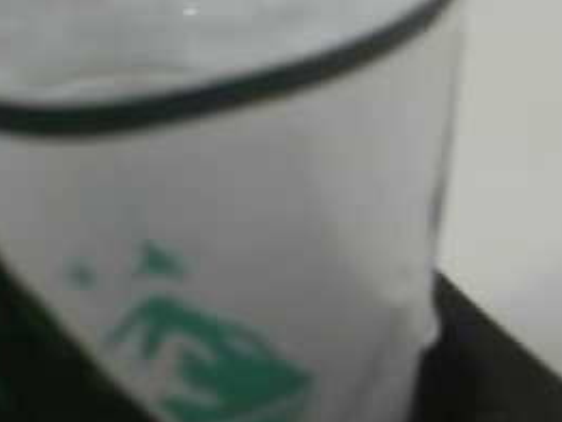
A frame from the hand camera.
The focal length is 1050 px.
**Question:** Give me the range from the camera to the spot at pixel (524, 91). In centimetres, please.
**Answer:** 31.4 cm

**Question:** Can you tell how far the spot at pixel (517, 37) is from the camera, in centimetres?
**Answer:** 33.9 cm

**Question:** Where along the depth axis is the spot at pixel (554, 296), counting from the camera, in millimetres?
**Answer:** 244 mm

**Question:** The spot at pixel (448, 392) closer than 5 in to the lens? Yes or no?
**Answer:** yes

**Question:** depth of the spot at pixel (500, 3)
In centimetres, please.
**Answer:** 35.8 cm

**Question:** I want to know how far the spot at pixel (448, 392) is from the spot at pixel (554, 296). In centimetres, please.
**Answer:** 15.8 cm

